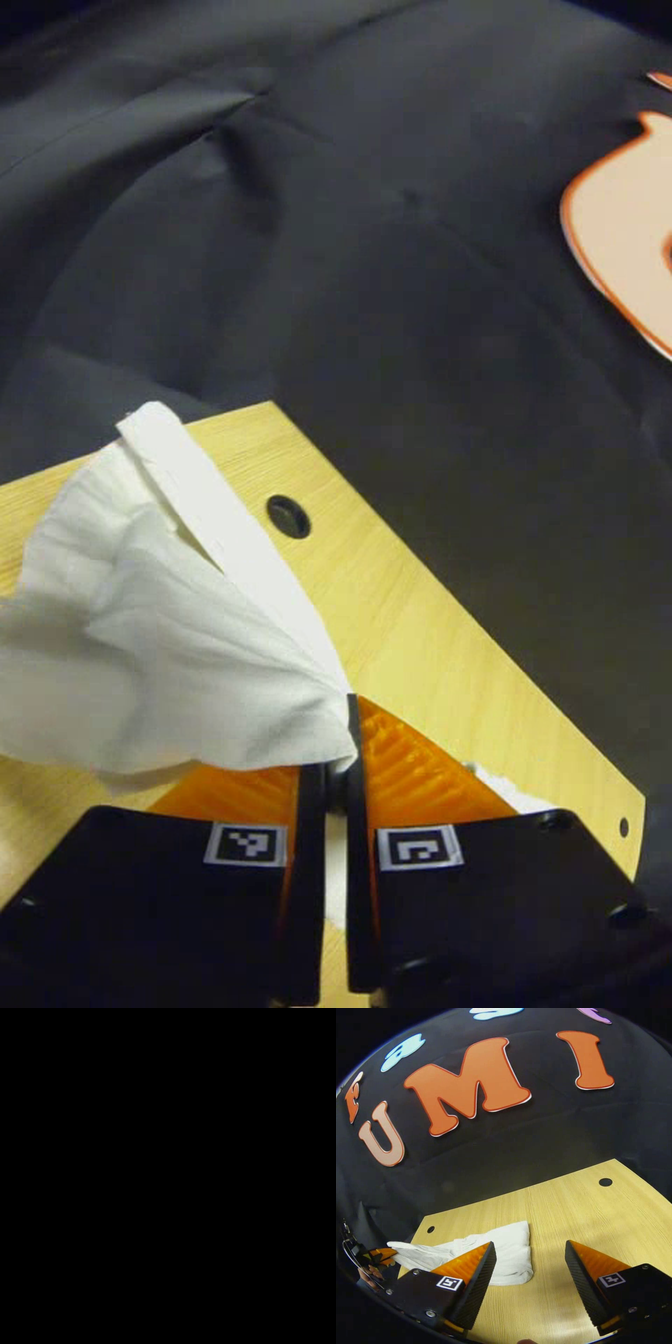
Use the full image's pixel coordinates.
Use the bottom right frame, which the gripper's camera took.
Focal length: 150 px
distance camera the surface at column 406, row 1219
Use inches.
about 30.7 inches
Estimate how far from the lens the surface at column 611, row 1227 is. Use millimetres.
about 337 millimetres
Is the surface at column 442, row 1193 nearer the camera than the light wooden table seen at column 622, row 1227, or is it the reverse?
the light wooden table seen at column 622, row 1227
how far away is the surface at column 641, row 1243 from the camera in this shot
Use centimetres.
about 23.4 centimetres
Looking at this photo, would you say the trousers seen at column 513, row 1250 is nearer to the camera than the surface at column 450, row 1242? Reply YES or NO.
YES
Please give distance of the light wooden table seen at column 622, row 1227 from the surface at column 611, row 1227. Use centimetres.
about 3.9 centimetres
